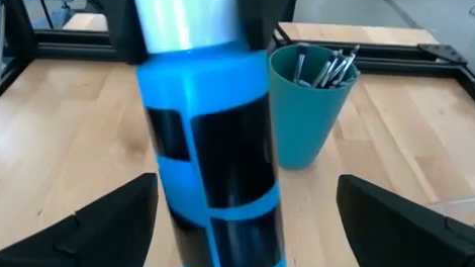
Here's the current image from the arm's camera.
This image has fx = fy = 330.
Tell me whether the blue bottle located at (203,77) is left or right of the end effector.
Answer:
left
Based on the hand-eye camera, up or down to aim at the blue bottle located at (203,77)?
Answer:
up
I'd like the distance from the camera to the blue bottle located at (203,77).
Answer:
7 cm
